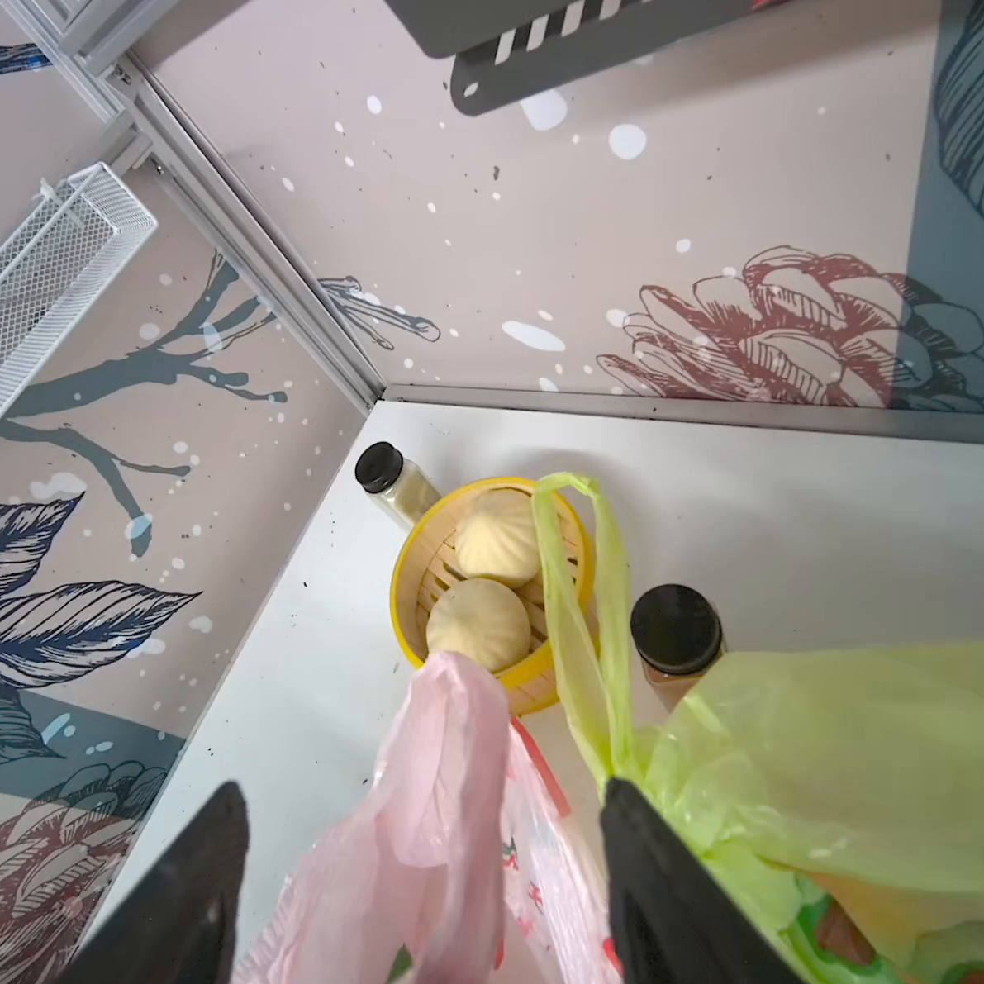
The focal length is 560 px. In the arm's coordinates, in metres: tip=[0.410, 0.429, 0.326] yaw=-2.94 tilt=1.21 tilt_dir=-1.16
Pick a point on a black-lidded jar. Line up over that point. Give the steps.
Black-lidded jar: at (677, 635)
Spot straight below the gripper: (694, 934)
Gap right in the image ≈ 0.038 m, ignoring height (the point only appears left of the landing spot because of the viewpoint)
Gap up in the image ≈ 0.110 m
Image right, in the arm's axes = (cos(yaw), sin(yaw)) = (cos(-2.94), sin(-2.94)) = (-0.980, -0.200)
Image up, in the arm's axes = (-sin(yaw), cos(yaw)) = (0.200, -0.980)
Move = gap right × image right + gap up × image up = 0.038 × (-0.980, -0.200) + 0.110 × (0.200, -0.980) = (-0.015, -0.115) m
Target = tip + move = (0.410, 0.429) + (-0.015, -0.115) = (0.395, 0.314) m
Distance to move = √((-0.015)² + (-0.115)²) = 0.116 m
Lined up to begin with (within 0.02 m)? 0.116 ≥ 0.02, so no
